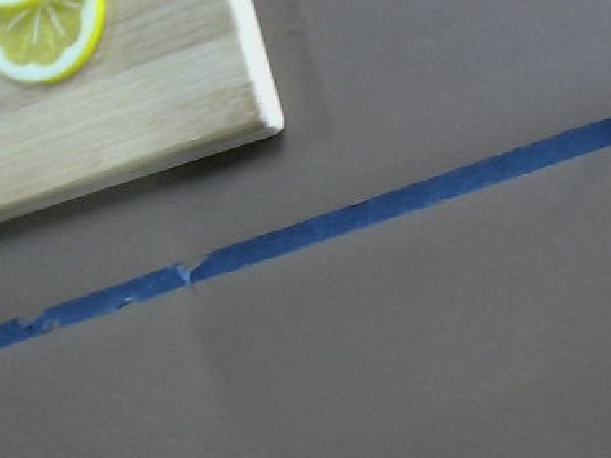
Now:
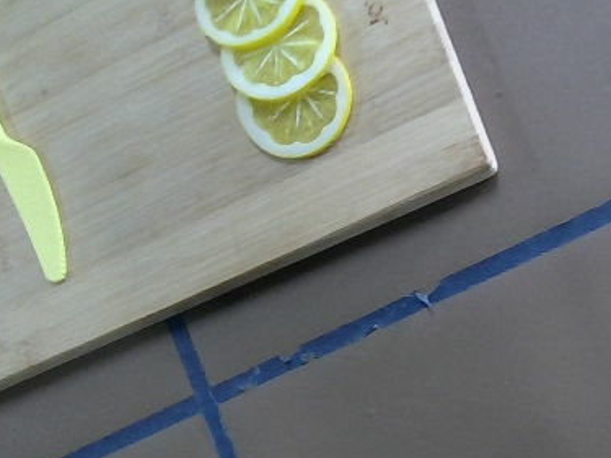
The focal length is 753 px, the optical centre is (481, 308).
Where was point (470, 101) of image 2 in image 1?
[250, 38]
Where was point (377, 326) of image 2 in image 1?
[131, 299]
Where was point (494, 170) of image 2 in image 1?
[276, 128]
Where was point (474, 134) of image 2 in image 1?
[248, 81]
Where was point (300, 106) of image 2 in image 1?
[39, 18]
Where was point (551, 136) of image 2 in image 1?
[352, 93]
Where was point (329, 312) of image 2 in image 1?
[77, 275]
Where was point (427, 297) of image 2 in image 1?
[190, 273]
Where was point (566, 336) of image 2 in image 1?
[346, 341]
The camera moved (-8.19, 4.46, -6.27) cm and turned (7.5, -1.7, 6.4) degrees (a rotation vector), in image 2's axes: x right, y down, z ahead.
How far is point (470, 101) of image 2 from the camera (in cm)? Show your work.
Match in image 1: (250, 38)
Lens distortion: small
With the camera's turn undone = (250, 38) rotated by (-7.5, 1.7, -6.4) degrees = (260, 171)
Disparity in x = 260 - 470 = -210 px
Pixels from centre = 260 - 481 = -221 px
Depth = (focal length · move right - pixels from centre · move ahead) / disparity = (753 · (-8.19) - (-221) · (-6.27)) / (-210) = (-6167.07 - 1385.67) / (-210) = -7552.74 / (-210) = 36.0 cm
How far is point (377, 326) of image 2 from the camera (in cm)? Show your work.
Match in image 1: (131, 299)
Lens distortion: small
With the camera's turn undone = (131, 299) rotated by (-7.5, 1.7, -6.4) degrees = (161, 435)
Disparity in x = 161 - 377 = -216 px
Pixels from centre = 161 - 481 = -320 px
Depth = (focal length · move right - pixels from centre · move ahead) / disparity = (753 · (-8.19) - (-320) · (-6.27)) / (-216) = (-6167.07 - 2006.4) / (-216) = -8173.47 / (-216) = 37.8 cm
